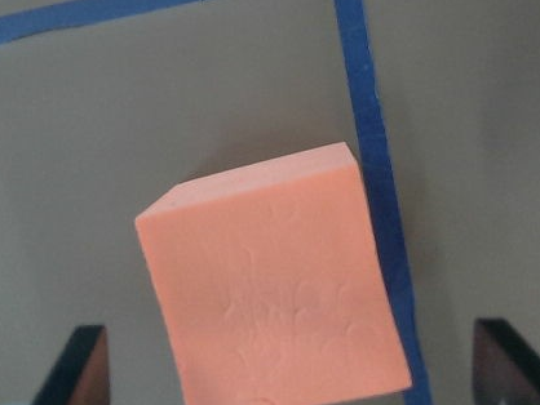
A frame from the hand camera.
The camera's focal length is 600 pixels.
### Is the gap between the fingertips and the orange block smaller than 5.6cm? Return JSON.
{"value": true}

